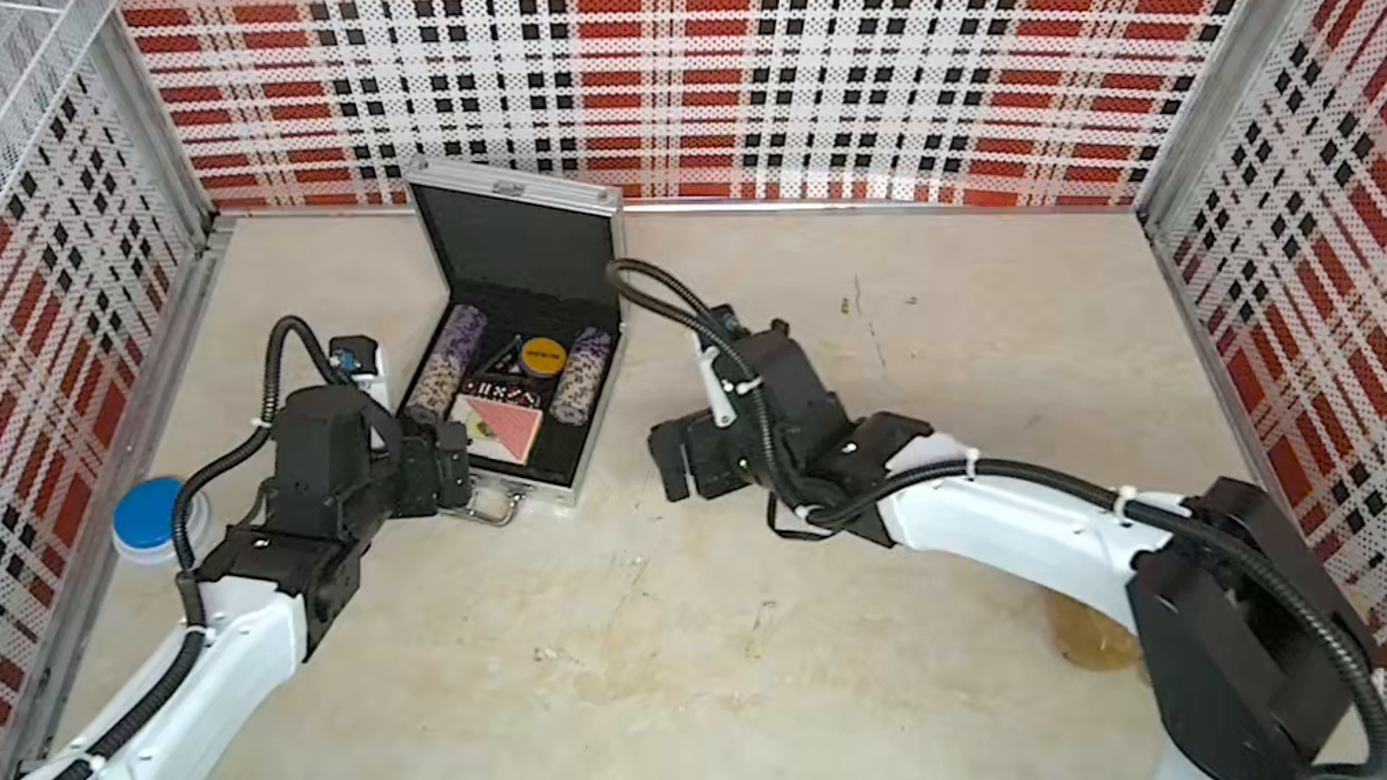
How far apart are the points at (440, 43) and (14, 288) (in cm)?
47.9
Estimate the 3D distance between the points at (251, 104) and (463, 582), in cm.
60.2
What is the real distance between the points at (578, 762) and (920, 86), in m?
0.802
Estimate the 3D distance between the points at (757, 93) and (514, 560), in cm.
58.8
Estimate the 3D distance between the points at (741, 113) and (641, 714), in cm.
67.6
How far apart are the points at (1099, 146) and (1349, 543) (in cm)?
50.3
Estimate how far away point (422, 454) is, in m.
0.773
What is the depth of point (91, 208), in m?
1.053
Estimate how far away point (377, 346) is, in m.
0.782
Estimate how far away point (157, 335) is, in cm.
118.3
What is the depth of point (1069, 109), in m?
1.165
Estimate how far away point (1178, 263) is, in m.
1.235
